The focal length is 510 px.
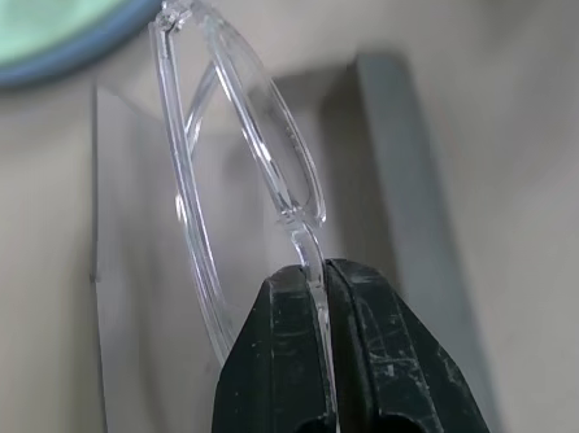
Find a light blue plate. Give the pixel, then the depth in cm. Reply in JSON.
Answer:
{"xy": [127, 18], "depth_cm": 19.9}

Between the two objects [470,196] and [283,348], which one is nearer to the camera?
[283,348]

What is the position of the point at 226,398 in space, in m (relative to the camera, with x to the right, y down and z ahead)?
(-0.008, 0.024, 0.066)

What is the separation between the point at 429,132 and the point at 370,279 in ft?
0.341

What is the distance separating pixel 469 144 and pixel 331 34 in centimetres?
6.6

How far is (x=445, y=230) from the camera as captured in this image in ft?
0.537

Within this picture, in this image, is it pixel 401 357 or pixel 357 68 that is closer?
pixel 401 357

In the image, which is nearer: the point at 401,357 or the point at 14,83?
the point at 401,357

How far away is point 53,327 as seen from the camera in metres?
0.176

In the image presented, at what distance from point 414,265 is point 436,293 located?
0.035 feet

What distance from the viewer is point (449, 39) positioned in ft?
0.618

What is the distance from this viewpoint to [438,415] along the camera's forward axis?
6.2 cm

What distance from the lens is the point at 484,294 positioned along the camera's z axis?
0.521 ft

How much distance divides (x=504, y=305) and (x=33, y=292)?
6.35 inches

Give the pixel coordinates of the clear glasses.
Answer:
(278, 139)

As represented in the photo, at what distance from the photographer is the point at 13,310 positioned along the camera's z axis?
0.599 ft

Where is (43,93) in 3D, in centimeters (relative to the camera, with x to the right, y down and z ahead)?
(-10.4, -5.2, 21.0)

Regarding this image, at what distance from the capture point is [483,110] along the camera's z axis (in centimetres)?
17.8

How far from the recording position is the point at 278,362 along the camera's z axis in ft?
0.222
